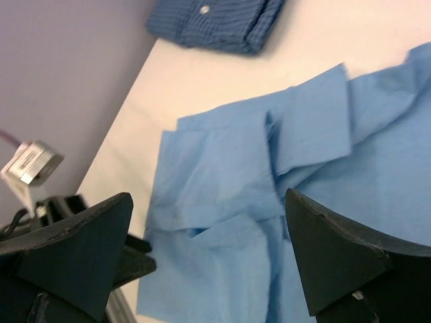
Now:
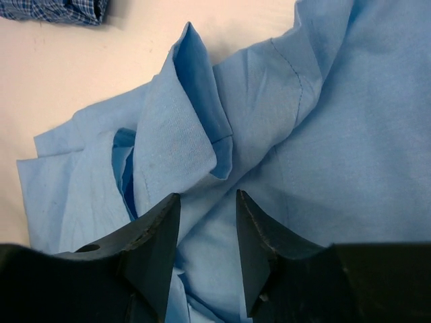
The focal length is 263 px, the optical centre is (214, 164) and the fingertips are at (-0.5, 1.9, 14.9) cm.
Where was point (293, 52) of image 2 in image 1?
[402, 78]
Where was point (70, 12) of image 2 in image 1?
[242, 44]
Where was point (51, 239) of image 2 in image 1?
[176, 184]
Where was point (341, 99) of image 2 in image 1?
[424, 110]
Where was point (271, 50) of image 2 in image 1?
[387, 74]
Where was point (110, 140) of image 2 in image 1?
[261, 118]
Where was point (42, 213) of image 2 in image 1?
[174, 167]
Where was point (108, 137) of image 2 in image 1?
[259, 116]
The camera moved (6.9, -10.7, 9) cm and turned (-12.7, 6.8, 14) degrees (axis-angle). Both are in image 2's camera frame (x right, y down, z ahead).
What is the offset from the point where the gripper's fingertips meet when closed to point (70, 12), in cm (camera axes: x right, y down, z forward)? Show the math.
In image 1: (242, 44)
Lens distortion: small
Without the rotation = (242, 44) rotated by (12.7, -6.8, -14) degrees = (171, -35)
Parallax in x = 171 - 70 = 101 px
Pixels from centre = 171 - 214 = -43 px
Depth = (focal length * move right - pixels from centre * move ahead) / parallax = (263 * 6.9 - (-43) * 9) / 101 = (1814.7 - (-387)) / 101 = 2201.7 / 101 = 21.8 cm
Right of the camera ≈ -12.2 cm
Down from the camera ≈ -12.9 cm
Offset = (right, down, depth) - fingertips = (-12.2, -12.9, 21.8) - (-0.5, 1.9, 14.9) = (-11.7, -14.8, 6.9) cm
If I closed now, would that point be between the fingertips? no
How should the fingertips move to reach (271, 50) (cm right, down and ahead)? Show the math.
In image 1: (387, 74)
Lens distortion: small
Without the rotation = (387, 74) rotated by (12.7, -6.8, -14) degrees = (329, -28)
Parallax in y = -28 - 50 = -78 px
Pixels from centre = -28 - 164 = -192 px
Depth = (focal length * move down - pixels from centre * move ahead) / parallax = (263 * (-10.7) - (-192) * 9) / (-78) = (-2814.1 - (-1728)) / (-78) = -1086.1 / (-78) = 13.9 cm
Right of the camera = (x - centre x) * depth / focal length = (271 - 214) * 13.9 / 263 = 3.0 cm
Down from the camera = (y - centre y) * depth / focal length = (50 - 164) * 13.9 / 263 = -6.0 cm
Offset = (right, down, depth) - fingertips = (3.0, -6.0, 13.9) - (-0.5, 1.9, 14.9) = (3.5, -7.9, -1.0) cm
If I closed now, would that point be between the fingertips? no
